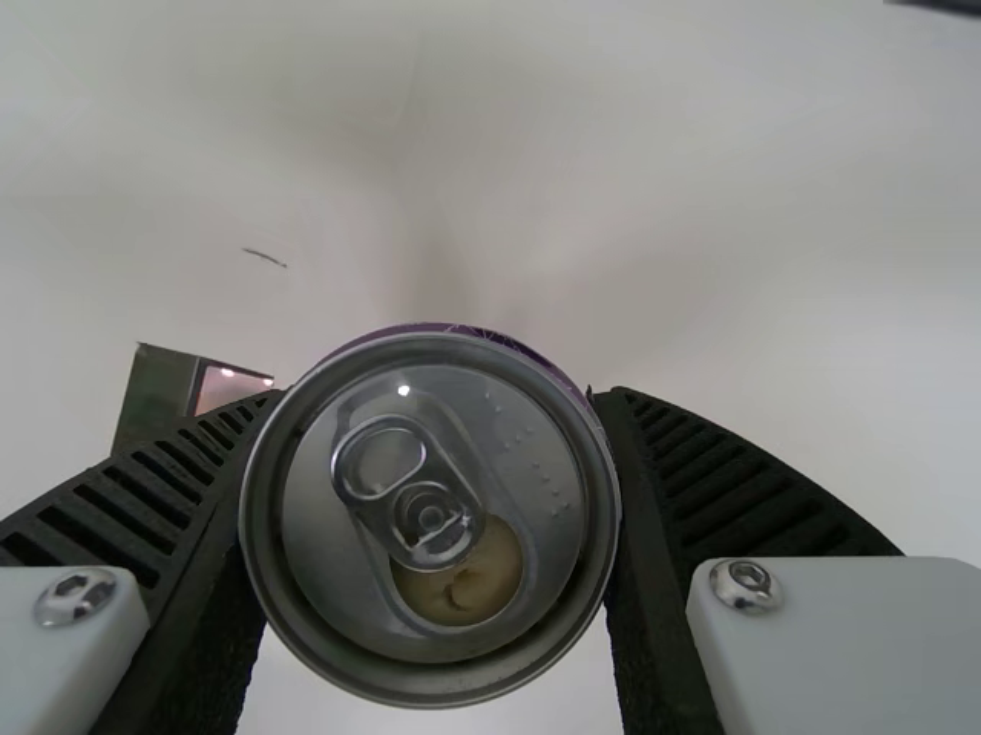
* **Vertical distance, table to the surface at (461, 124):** 0.0 cm
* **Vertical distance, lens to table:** 29.4 cm
